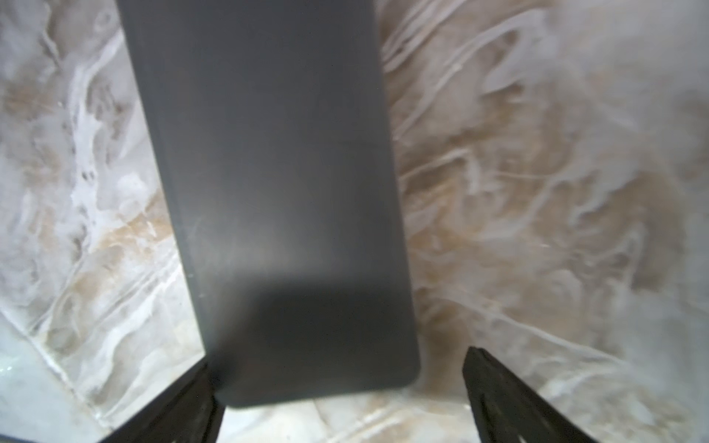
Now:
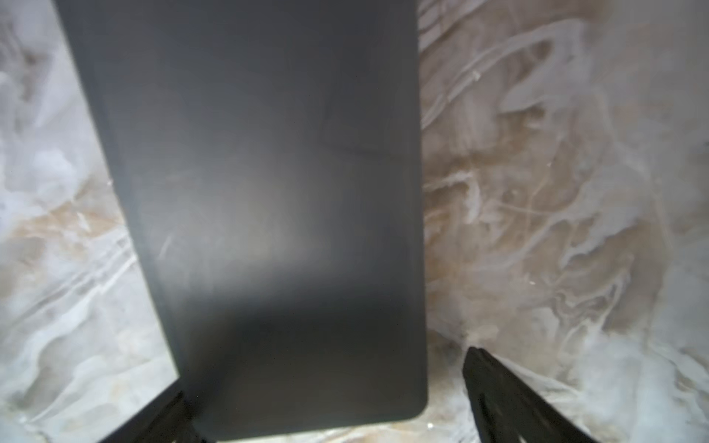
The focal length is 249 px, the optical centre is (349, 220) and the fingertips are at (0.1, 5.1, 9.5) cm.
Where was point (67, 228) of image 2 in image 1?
[139, 235]
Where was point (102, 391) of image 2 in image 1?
[162, 383]
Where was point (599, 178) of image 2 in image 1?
[589, 138]
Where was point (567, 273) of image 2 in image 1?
[579, 232]
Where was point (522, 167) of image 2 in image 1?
[512, 137]
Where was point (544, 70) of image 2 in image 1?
[515, 54]
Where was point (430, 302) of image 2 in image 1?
[447, 274]
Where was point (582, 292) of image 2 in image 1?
[599, 250]
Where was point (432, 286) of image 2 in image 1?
[447, 258]
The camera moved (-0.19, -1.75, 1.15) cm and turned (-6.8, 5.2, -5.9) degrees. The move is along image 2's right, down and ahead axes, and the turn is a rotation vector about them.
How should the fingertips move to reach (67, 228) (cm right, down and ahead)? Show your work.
In image 1: (139, 235)
Lens distortion: small
With the camera's turn undone = (139, 235) rotated by (6.8, -5.2, 5.9) degrees = (97, 181)
Shift in y = 181 - 228 = -47 px
Pixels from centre = 181 - 220 = -39 px
Depth = (focal length * move down - pixels from centre * move ahead) / shift = (249 * (-1.75) - (-39) * 1.15) / (-47) = (-435.75 - (-44.85)) / (-47) = -390.9 / (-47) = 8.3 cm
Right of the camera = (x - centre x) * depth / focal length = (67 - 349) * 8.3 / 249 = -9.4 cm
Down from the camera = (y - centre y) * depth / focal length = (228 - 220) * 8.3 / 249 = 0.3 cm
Offset = (right, down, depth) - fingertips = (-9.4, 0.3, 8.3) - (0.1, 5.1, 9.5) = (-9.5, -4.8, -1.2) cm
Would the fingertips close on that exact spot? no
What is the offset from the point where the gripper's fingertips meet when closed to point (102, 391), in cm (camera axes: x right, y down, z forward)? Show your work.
In image 1: (162, 383)
Lens distortion: small
With the camera's turn undone = (162, 383) rotated by (6.8, -5.2, 5.9) degrees = (123, 333)
Shift in y = 333 - 391 = -58 px
Pixels from centre = 333 - 220 = 113 px
Depth = (focal length * move down - pixels from centre * move ahead) / shift = (249 * (-1.75) - 113 * 1.15) / (-58) = (-435.75 - 129.95) / (-58) = -565.7 / (-58) = 9.8 cm
Right of the camera: about -9.7 cm
Down from the camera: about 6.2 cm
Offset = (right, down, depth) - fingertips = (-9.7, 6.2, 9.8) - (0.1, 5.1, 9.5) = (-9.8, 1.1, 0.3) cm
Would the fingertips close on that exact spot? no
